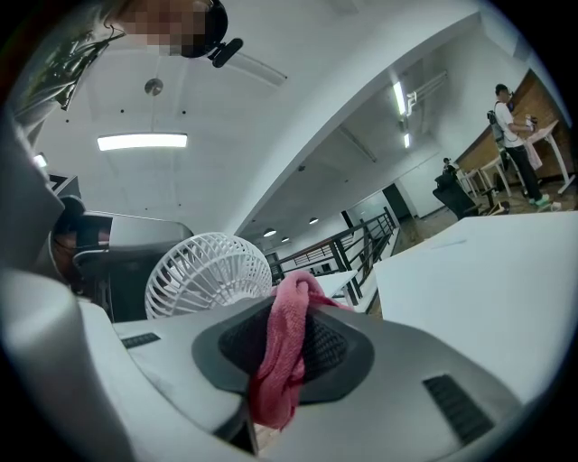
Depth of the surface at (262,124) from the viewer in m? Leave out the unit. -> 2.01
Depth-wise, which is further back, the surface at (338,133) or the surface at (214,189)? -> surface at (214,189)
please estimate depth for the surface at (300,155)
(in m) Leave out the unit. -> 1.67
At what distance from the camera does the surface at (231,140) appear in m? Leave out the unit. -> 2.39
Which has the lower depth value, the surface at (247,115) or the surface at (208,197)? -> surface at (247,115)
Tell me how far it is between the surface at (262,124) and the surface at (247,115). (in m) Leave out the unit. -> 0.39
